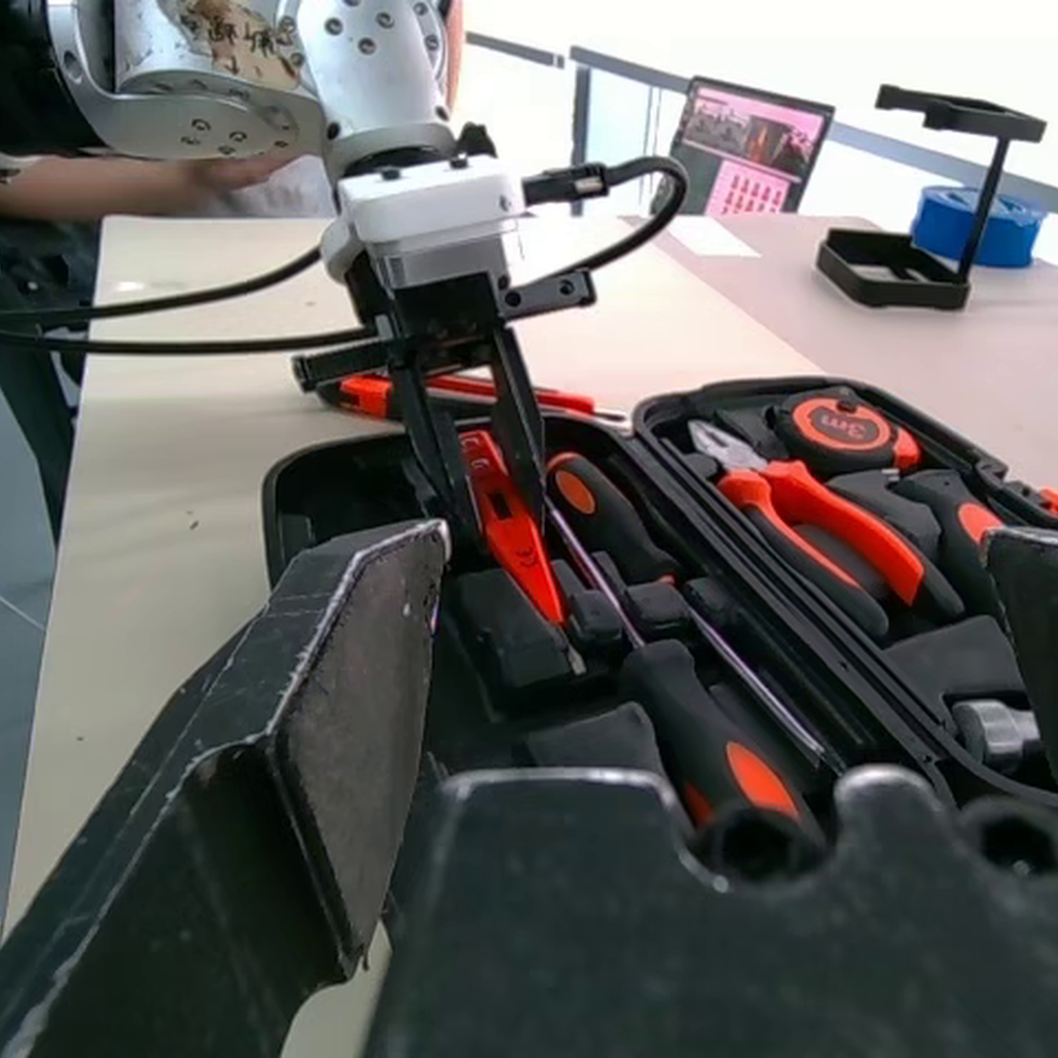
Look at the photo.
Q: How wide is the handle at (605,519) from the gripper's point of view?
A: around 2.2 cm
